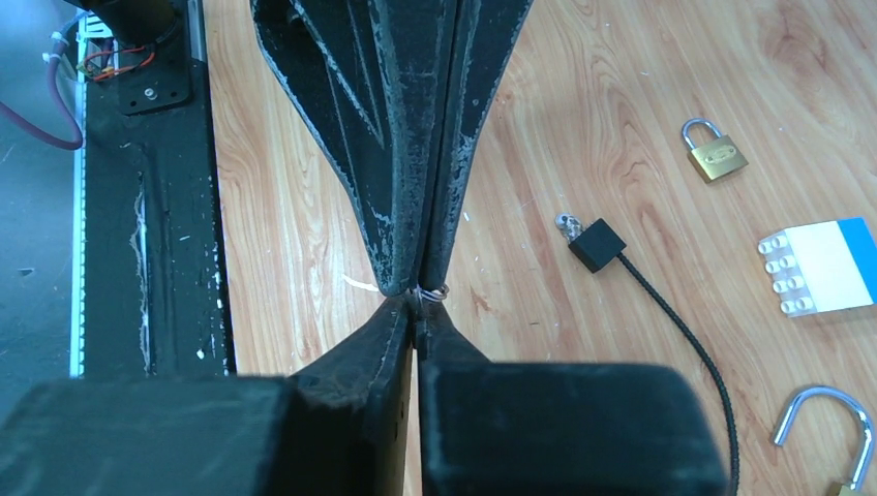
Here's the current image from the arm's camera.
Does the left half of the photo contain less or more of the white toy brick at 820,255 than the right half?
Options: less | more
less
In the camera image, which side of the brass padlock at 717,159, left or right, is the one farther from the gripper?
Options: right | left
right
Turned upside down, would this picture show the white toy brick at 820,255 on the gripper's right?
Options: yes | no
no
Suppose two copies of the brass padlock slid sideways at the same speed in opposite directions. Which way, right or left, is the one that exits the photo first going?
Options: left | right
right
